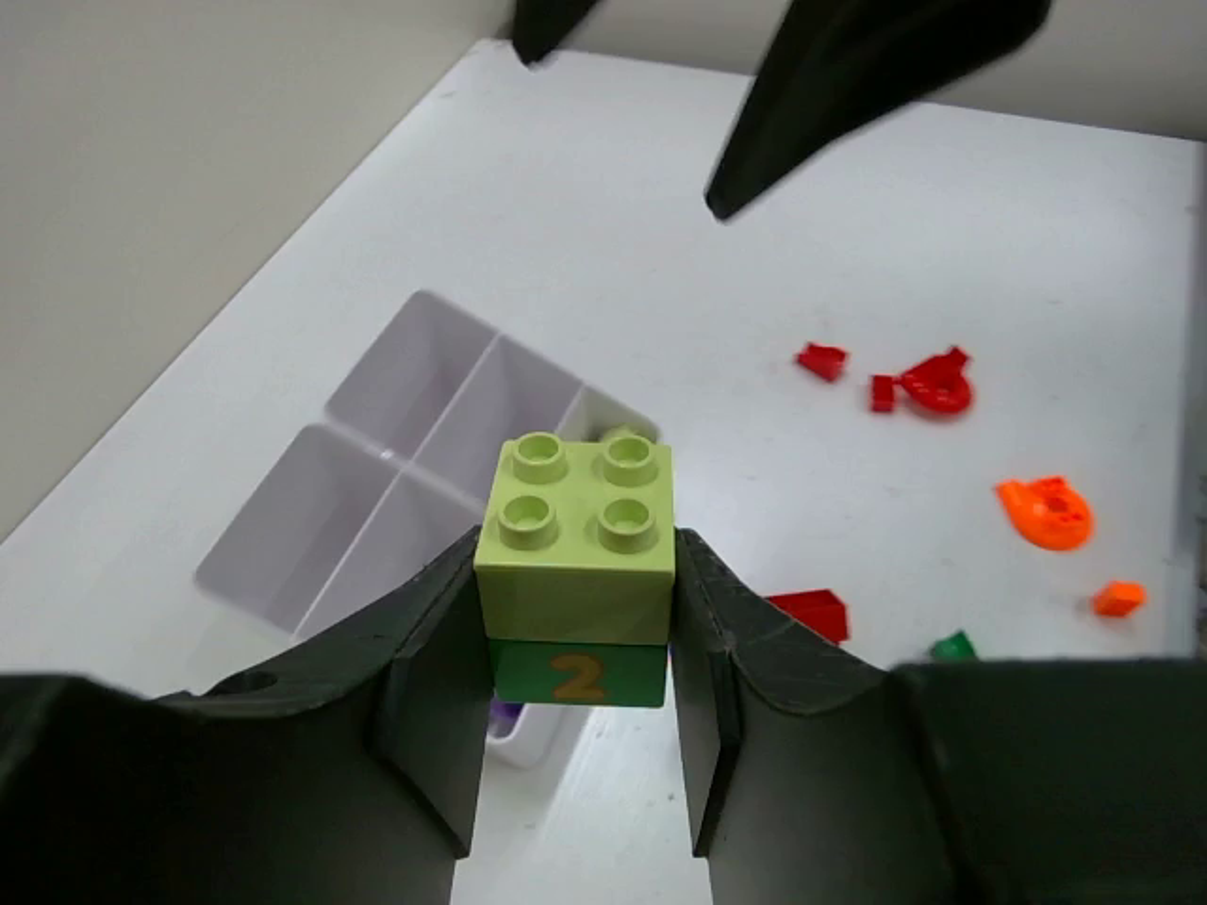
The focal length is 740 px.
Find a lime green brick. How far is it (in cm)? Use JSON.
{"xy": [576, 538], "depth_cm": 11.9}
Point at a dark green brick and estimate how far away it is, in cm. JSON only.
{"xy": [578, 675], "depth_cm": 13.1}
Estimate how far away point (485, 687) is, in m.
0.127
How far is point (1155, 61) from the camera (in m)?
0.610
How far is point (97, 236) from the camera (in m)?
0.495
